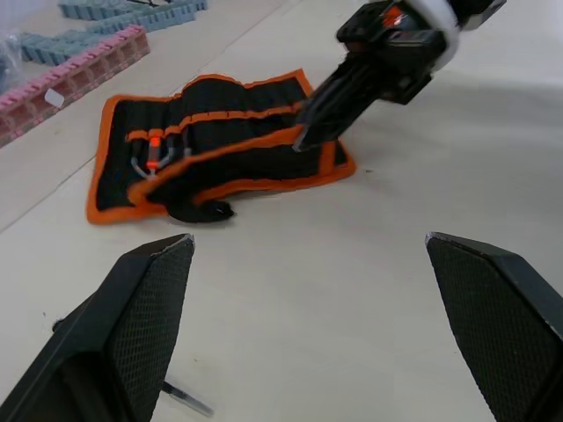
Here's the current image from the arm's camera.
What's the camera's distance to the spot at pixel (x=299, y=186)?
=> 0.260m
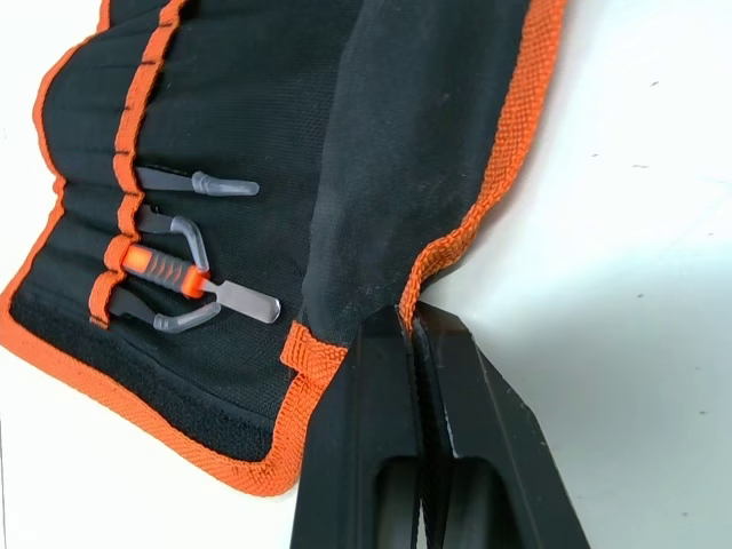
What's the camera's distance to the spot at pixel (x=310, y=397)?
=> 0.107m
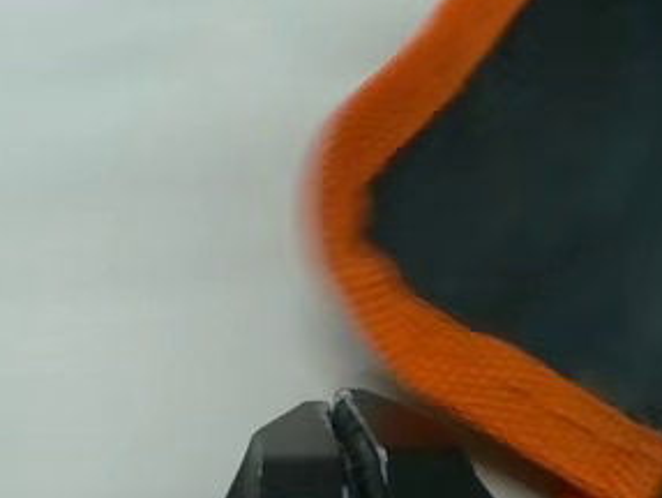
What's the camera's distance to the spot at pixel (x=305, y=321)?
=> 0.110m
